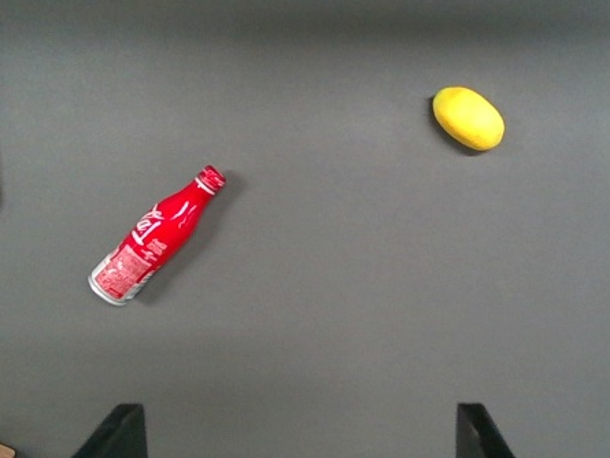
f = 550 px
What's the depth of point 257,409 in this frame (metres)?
Somewhere near 0.623 metres.
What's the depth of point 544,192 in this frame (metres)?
Somewhere near 0.576 metres.
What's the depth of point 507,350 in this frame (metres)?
Somewhere near 0.603 metres.
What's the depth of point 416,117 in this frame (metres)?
Somewhere near 0.573 metres.
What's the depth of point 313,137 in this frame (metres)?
Somewhere near 0.580 metres.
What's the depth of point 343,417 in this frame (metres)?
Somewhere near 0.621 metres.
